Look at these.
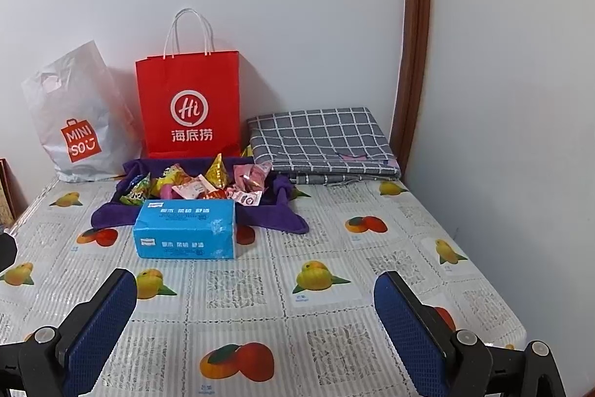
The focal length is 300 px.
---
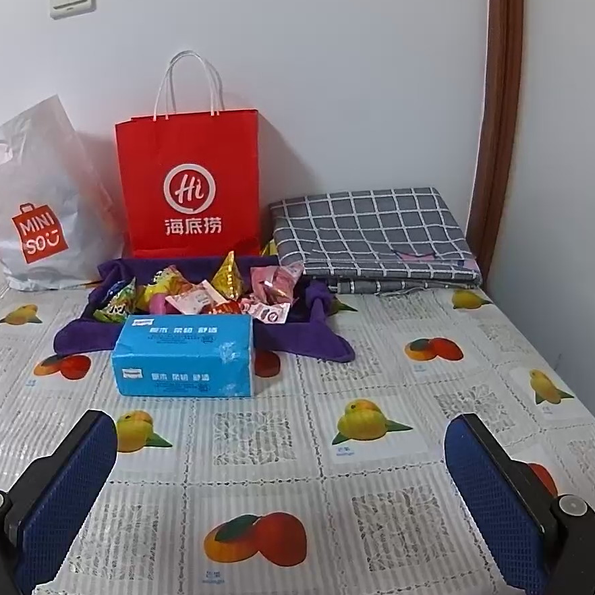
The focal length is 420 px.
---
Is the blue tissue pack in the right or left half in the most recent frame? Left.
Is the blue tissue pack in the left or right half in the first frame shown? Left.
